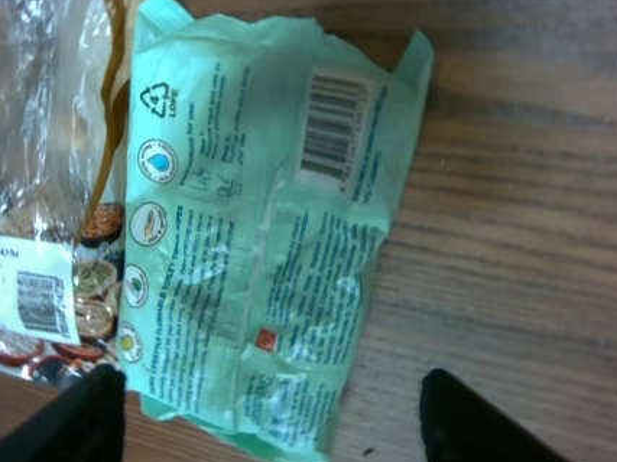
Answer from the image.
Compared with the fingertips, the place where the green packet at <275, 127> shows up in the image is higher.
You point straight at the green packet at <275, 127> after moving 3 millimetres left and 44 millimetres up.
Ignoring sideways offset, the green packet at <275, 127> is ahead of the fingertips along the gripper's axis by 44 millimetres.
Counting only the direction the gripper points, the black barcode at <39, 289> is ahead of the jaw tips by 51 millimetres.
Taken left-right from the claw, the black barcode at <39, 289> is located 77 millimetres left.
